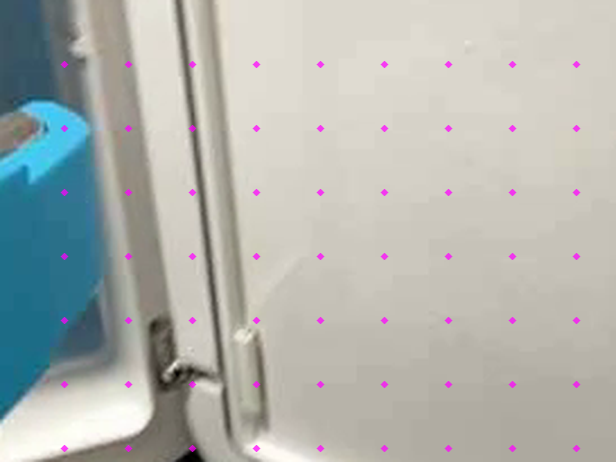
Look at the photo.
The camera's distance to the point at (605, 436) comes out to 27.7 centimetres.
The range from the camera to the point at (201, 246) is 37.3 centimetres.
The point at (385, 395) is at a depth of 33.4 centimetres.
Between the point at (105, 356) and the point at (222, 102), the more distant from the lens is the point at (105, 356).
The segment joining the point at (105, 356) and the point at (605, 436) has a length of 25.0 centimetres.
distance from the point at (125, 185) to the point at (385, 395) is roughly 13.4 centimetres
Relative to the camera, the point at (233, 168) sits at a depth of 35.3 centimetres.
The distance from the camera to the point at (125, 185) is 38.7 centimetres.
